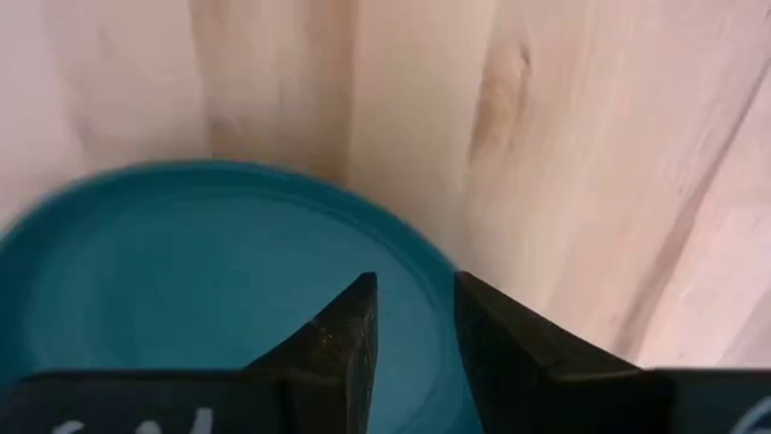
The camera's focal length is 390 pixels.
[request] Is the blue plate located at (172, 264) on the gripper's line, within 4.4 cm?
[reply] no
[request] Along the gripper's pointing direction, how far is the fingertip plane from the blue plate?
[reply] 3.4 cm
